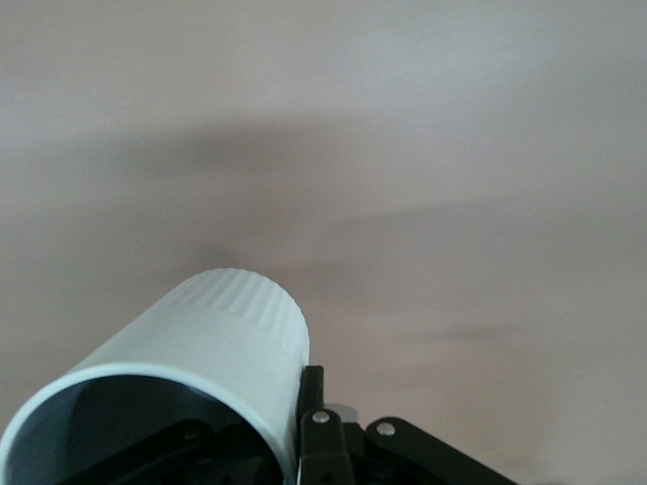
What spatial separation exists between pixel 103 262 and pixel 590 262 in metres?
0.36

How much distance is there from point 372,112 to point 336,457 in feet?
0.70

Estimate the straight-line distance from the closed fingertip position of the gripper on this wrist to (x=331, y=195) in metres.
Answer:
0.14

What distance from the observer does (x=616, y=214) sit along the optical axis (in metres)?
0.28

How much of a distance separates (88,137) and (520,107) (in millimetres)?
285

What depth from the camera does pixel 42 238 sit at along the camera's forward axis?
282mm

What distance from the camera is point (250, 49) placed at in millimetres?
241

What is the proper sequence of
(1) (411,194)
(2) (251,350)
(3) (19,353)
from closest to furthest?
(2) (251,350), (1) (411,194), (3) (19,353)

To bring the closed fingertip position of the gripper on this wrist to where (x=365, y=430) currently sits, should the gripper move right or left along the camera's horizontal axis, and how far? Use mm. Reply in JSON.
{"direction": "right", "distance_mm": 22}

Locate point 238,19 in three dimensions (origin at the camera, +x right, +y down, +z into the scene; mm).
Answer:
(-53, -136, 236)

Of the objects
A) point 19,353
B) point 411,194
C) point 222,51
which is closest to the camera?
point 222,51

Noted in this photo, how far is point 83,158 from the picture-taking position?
0.26m

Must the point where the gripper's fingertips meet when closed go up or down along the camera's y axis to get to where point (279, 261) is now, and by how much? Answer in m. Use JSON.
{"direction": "up", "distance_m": 0.047}

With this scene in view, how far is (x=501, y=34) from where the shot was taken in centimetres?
23.8

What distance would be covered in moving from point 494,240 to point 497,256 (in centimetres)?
1.2

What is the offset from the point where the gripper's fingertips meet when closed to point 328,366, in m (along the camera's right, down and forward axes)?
(0.012, 0.040, 0.154)

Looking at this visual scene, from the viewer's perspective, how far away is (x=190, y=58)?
0.24m

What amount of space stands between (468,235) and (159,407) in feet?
0.73

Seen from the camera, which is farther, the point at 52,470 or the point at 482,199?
the point at 482,199

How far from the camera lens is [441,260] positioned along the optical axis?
28.7 cm

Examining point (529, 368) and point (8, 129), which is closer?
point (8, 129)

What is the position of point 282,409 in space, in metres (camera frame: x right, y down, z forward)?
(-0.013, 0.051, 0.120)

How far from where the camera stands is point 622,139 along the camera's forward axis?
25.8cm

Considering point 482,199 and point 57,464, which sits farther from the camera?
point 482,199

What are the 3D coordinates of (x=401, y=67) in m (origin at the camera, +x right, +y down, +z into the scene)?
(0.048, -0.111, 0.244)

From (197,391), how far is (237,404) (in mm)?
102

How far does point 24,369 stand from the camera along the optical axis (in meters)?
0.32
